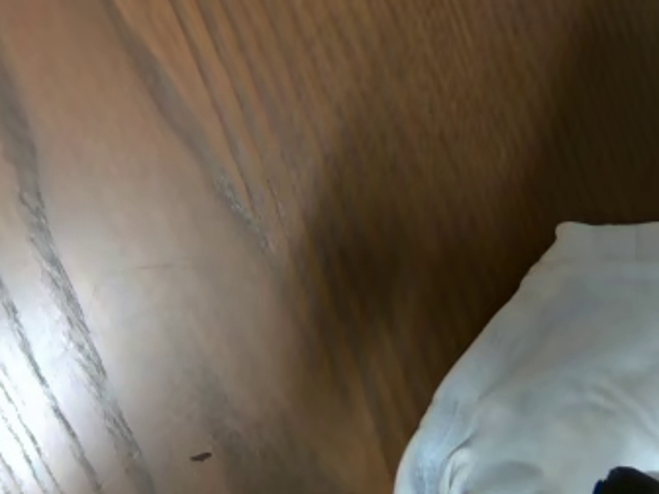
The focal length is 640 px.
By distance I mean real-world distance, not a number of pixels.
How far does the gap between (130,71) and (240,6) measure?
0.130 ft

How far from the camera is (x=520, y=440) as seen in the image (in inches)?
8.39

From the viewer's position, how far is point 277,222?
0.205 meters

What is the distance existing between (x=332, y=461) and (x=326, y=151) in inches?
4.05

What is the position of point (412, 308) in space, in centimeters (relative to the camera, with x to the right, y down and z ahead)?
(2.7, 2.1, 21.1)

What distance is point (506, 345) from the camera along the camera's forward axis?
209 mm

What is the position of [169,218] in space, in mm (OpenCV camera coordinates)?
(-51, -9, 202)

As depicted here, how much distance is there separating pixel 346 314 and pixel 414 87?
76 mm

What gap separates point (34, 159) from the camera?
0.198m

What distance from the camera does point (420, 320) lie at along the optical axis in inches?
8.32

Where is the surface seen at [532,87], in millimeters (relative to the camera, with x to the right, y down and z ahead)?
(64, -51, 209)

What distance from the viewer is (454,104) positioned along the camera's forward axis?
0.680ft

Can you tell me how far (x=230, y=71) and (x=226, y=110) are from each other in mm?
12

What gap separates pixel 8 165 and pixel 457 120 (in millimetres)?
143

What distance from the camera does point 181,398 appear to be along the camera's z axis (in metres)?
0.207

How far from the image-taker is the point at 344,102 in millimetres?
205

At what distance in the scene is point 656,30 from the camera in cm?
21.1
